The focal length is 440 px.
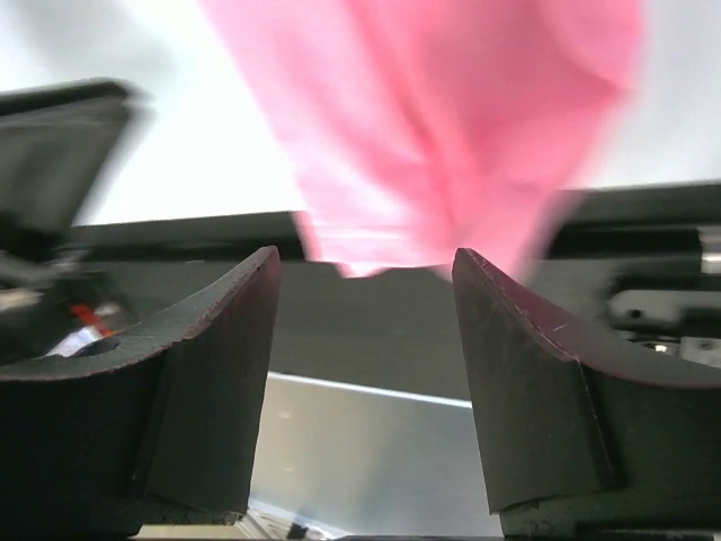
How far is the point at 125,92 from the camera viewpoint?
20.7 cm

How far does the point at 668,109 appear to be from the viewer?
0.561ft

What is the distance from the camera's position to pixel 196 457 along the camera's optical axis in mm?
78

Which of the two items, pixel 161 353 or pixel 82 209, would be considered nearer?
pixel 161 353

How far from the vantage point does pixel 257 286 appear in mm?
122

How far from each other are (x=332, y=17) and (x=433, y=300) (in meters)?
0.158

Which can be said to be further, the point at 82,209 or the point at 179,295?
the point at 179,295

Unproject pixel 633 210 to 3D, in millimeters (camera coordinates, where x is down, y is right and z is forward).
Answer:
(-14, 123, 195)

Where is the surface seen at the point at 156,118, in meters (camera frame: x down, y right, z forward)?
(-0.078, -0.132, 0.276)

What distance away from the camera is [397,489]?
0.404 meters

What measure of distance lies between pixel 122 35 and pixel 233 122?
0.082 m

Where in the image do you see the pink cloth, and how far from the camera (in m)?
[428, 113], 0.195 m

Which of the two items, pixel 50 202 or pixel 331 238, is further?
pixel 331 238

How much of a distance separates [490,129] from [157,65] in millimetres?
195

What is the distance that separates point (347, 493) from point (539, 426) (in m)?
0.446

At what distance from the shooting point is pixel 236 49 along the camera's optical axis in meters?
0.225

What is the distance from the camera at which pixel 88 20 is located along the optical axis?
25.9cm

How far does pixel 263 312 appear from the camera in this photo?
0.124 m
